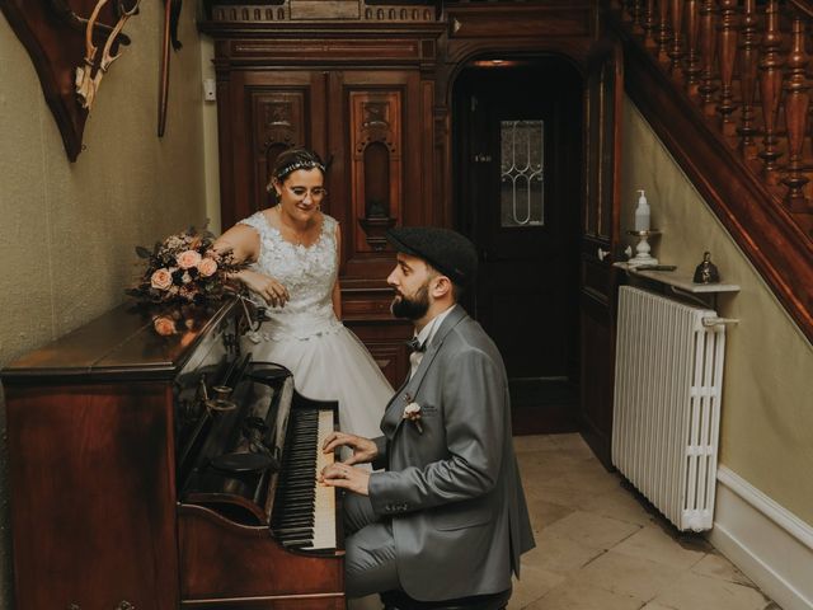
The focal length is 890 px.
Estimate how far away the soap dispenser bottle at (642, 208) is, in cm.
466.0
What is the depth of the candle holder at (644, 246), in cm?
465.2
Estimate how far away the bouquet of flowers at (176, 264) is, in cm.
262.3
